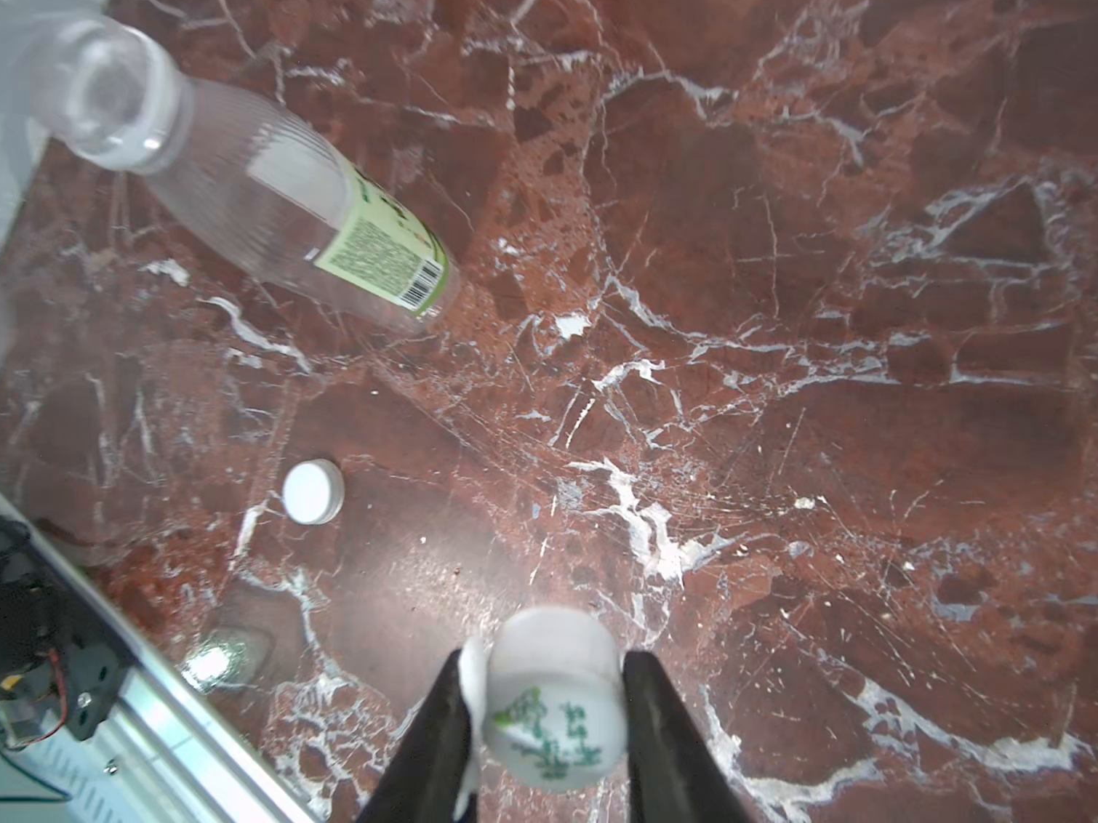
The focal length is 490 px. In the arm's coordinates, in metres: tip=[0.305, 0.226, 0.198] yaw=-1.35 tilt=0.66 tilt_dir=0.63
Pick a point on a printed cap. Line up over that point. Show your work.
Printed cap: at (550, 715)
Where the gripper would land: (552, 670)
Gap right in the picture ≈ 0.004 m
Gap up in the picture ≈ -0.001 m
Picture right, in the arm's axes = (cos(yaw), sin(yaw)) = (cos(-1.35), sin(-1.35)) = (0.219, -0.976)
Picture up, in the arm's axes = (-sin(yaw), cos(yaw)) = (0.976, 0.219)
Move = gap right * picture right + gap up * picture up = 0.004 * (0.219, -0.976) + (-0.001) * (0.976, 0.219) = (0.000, -0.004) m
Target = tip + move = (0.305, 0.226) + (0.000, -0.004) = (0.305, 0.222) m
Distance to move = sqrt(0.000^2 + (-0.004)^2) = 0.004 m
Lined up before moving (within 0.02 m)? 0.004 < 0.02, so yes
